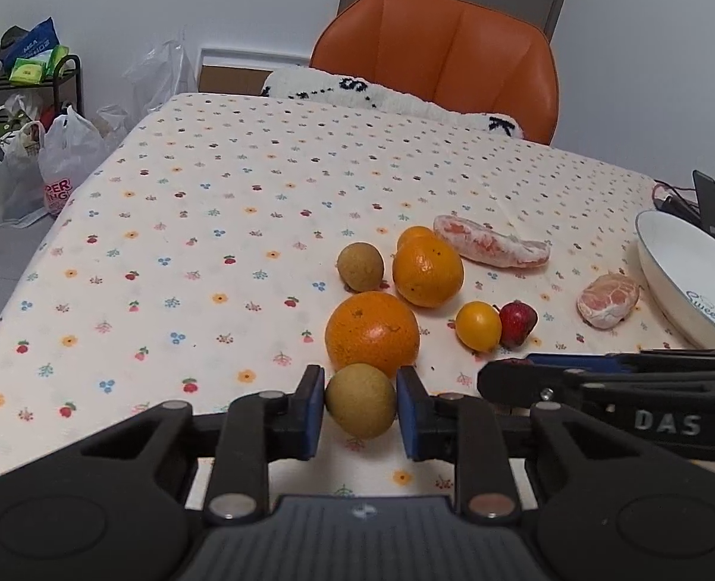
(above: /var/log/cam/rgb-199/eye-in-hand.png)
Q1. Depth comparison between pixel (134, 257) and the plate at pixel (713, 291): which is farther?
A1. the plate at pixel (713, 291)

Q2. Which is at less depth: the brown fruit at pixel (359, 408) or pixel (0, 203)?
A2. the brown fruit at pixel (359, 408)

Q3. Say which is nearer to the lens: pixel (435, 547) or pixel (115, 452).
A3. pixel (435, 547)

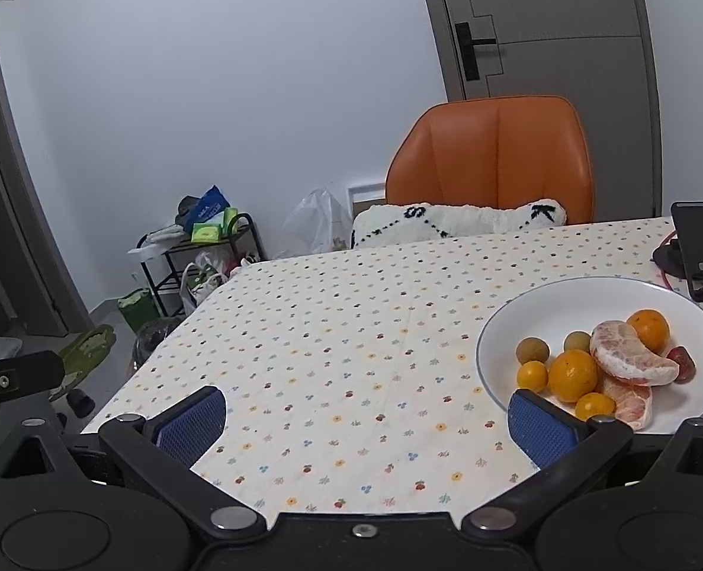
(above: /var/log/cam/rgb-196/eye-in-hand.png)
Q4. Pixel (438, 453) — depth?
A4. around 301 millimetres

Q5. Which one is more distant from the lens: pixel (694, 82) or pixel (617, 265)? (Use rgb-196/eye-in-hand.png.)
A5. pixel (694, 82)

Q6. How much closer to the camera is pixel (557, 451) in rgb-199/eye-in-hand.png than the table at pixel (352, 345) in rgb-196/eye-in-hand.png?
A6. 381 millimetres

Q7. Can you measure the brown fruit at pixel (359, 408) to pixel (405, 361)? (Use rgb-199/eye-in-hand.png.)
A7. around 48 millimetres

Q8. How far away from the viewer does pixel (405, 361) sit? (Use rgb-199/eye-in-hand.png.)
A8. around 187 millimetres

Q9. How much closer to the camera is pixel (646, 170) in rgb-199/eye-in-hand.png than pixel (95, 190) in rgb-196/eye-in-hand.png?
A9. 1195 millimetres

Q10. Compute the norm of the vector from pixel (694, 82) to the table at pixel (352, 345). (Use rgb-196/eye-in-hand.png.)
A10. around 1471 millimetres

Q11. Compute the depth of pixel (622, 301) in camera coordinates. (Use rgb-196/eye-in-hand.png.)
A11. around 352 millimetres

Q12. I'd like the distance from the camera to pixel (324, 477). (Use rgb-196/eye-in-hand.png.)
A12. around 308 millimetres

